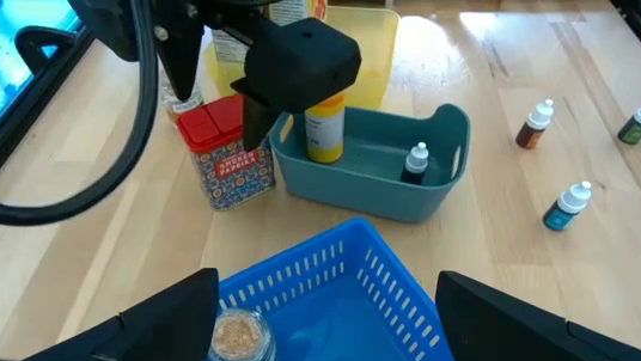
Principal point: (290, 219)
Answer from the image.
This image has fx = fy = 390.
(1) Can you work out the 3D position of the small jar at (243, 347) relative to the camera? Please use x right, y down, z forward and give the numbers in cm.
Solution: [-2.7, 7.3, 22.0]
